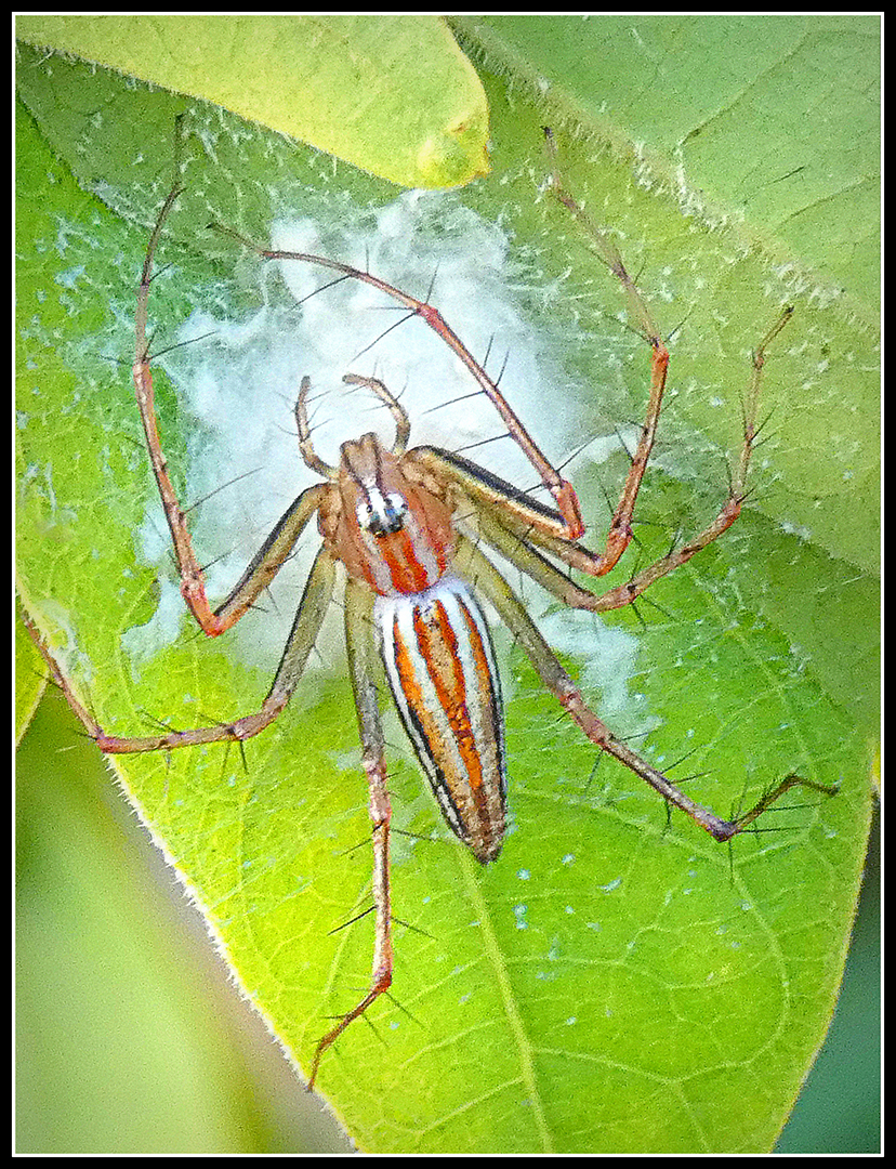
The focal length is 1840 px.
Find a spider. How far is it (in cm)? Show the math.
Location: (436, 588)
Opposite edges: (310, 1086), (548, 132)
Size in the image = √((548 - 310)² + (1086 - 132)²) = 983 px
Actual size ≈ 2.0 cm
Distance = focal length × actual size / size in the image = 1840 × 2.0 / 983 = 3.7 cm
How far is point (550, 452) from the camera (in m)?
0.038
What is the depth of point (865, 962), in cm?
3.8
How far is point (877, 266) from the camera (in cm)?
3.6
